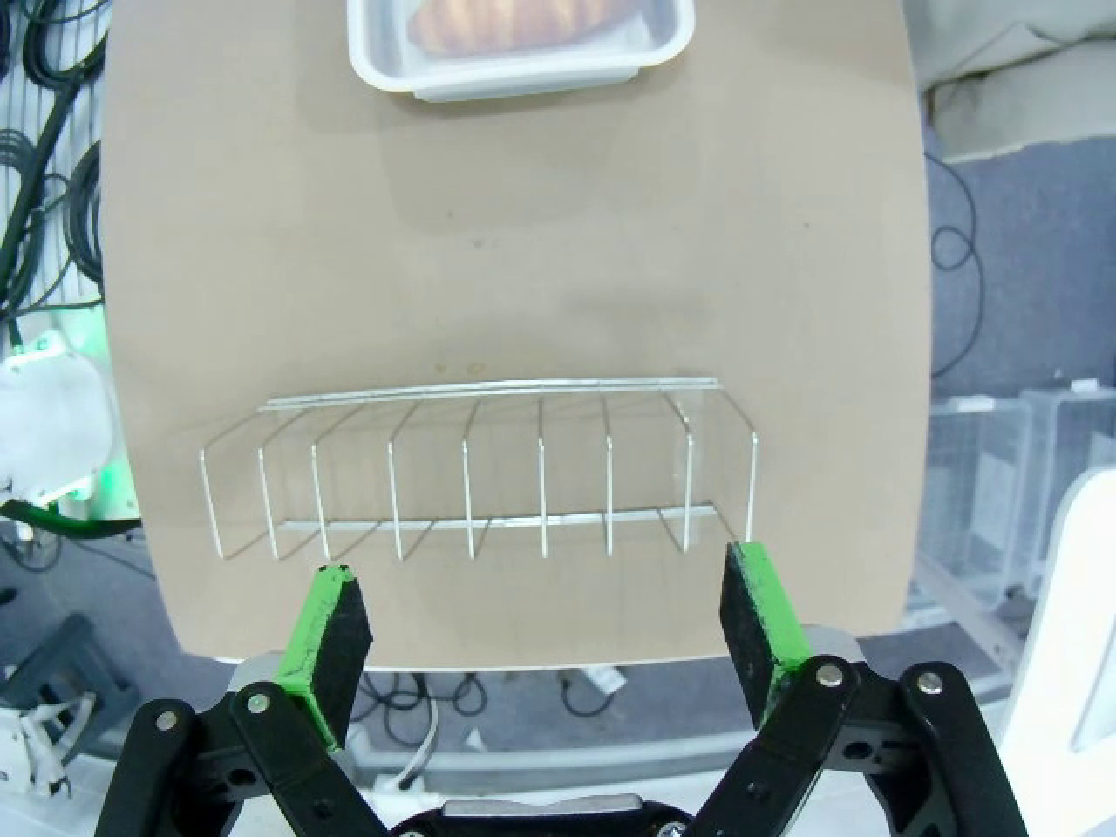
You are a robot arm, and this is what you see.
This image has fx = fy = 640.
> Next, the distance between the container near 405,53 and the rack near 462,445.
25.9 centimetres.
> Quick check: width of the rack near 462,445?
11.2 centimetres.
